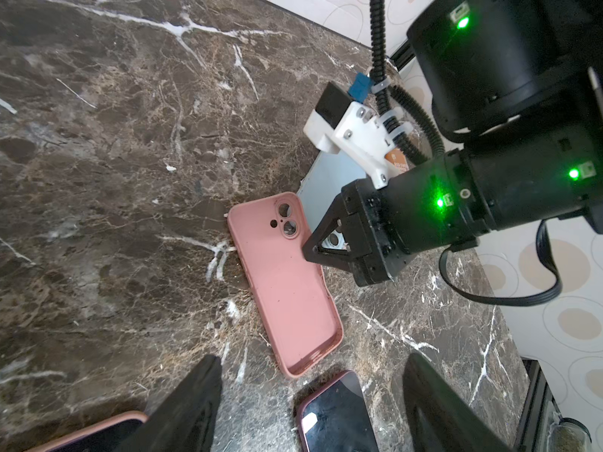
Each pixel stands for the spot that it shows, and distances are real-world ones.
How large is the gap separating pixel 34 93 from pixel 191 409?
229 millimetres

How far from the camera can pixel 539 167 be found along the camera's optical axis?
121 mm

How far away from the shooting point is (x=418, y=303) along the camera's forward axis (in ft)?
1.163

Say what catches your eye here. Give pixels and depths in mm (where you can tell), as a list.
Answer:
- empty pink phone case (289, 286): 243 mm
- light blue case (328, 176)

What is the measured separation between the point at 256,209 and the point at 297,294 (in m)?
0.086

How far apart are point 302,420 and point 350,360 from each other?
0.076 meters

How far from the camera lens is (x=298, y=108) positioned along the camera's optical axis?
336mm

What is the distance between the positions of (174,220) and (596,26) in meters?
0.254

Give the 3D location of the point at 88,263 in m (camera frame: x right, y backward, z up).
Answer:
(-0.137, -0.169, -0.022)

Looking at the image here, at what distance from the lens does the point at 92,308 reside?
16.3cm

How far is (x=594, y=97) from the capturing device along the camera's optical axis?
10.8 cm

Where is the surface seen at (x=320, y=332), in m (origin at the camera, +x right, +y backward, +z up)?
(0.019, -0.247, -0.097)

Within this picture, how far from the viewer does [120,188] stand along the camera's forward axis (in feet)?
0.630

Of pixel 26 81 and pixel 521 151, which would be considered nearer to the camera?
pixel 521 151

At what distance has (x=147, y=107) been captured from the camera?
22.2 centimetres

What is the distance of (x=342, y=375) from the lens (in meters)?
0.236

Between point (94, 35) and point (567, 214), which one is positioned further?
point (94, 35)
